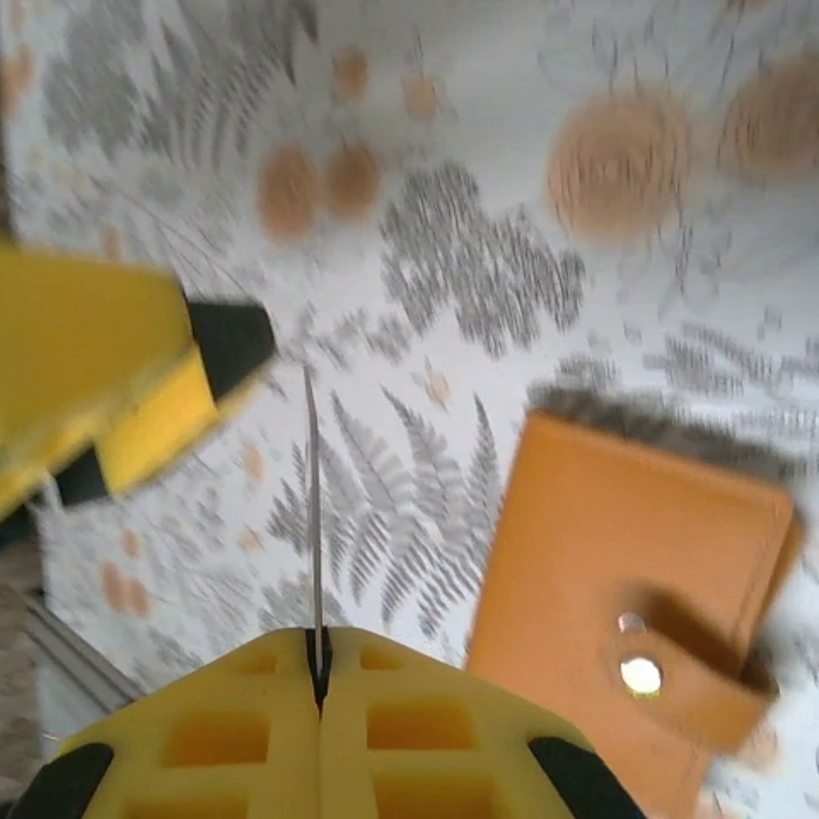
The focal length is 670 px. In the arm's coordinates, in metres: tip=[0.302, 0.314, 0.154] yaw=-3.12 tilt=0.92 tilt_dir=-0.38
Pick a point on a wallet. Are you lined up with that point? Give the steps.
Wallet: at (640, 558)
Spot straight below the gripper: (684, 500)
Gap right in the image ≈ -0.010 m
Gap up in the image ≈ -0.019 m
Image right, in the arm's axes = (cos(yaw), sin(yaw)) = (cos(-3.12), sin(-3.12)) = (-1.000, -0.022)
Image up, in the arm's axes = (-sin(yaw), cos(yaw)) = (0.022, -1.000)
Move = gap right * image right + gap up * image up = -0.010 * (-1.000, -0.022) + (-0.019) * (0.022, -1.000) = (0.010, 0.019) m
Goal = tip + move = (0.302, 0.314) + (0.010, 0.019) = (0.312, 0.333) m
Distance to move = sqrt(0.010^2 + 0.019^2) = 0.021 m
Lined up (within 0.02 m)? 0.021 >= 0.02, so no
